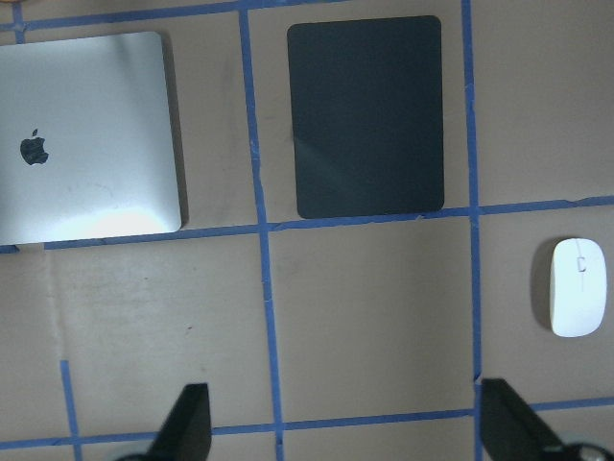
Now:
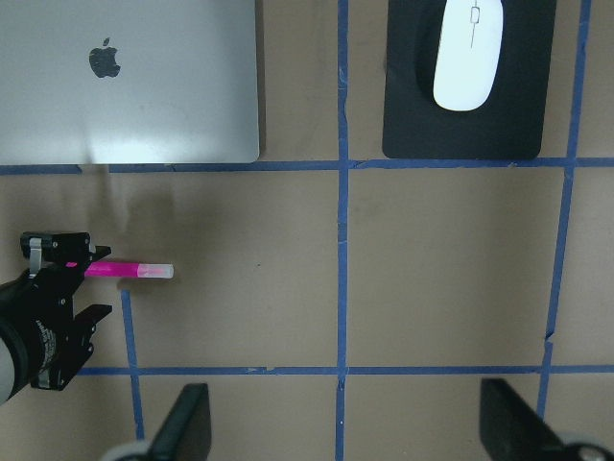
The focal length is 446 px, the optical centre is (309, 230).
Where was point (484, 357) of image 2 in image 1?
[418, 404]
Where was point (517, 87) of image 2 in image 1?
[415, 147]
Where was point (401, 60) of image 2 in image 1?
[306, 131]
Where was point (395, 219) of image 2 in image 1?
[316, 275]
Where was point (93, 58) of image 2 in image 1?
[24, 148]
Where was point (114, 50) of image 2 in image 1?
[42, 139]
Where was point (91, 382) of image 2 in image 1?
[34, 454]
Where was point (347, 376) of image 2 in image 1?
[285, 432]
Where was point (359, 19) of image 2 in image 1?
[264, 97]
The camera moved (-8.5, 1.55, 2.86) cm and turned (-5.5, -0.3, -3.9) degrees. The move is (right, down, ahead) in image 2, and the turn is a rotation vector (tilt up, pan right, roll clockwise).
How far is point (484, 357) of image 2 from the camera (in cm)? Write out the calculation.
Match in image 1: (418, 404)
Lens distortion: small
With the camera's turn undone = (418, 404) rotated by (5.5, 0.3, 3.9) degrees = (407, 363)
Parallax in x = 407 − 484 = -77 px
Pixels from centre = 407 − 309 = 98 px
Depth = (focal length × move right − pixels from centre × move ahead) / parallax = (446 × (-8.5) − 98 × 2.86) / (-77) = (-3791 − 280.28) / (-77) = -4071.28 / (-77) = 52.9 cm
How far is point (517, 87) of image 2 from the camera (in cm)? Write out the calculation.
Match in image 1: (415, 147)
Lens distortion: small
With the camera's turn undone = (415, 147) rotated by (5.5, 0.3, 3.9) degrees = (427, 109)
Parallax in x = 427 − 517 = -90 px
Pixels from centre = 427 − 309 = 118 px
Depth = (focal length × move right − pixels from centre × move ahead) / parallax = (446 × (-8.5) − 118 × 2.86) / (-90) = (-3791 − 337.48) / (-90) = -4128.48 / (-90) = 45.9 cm
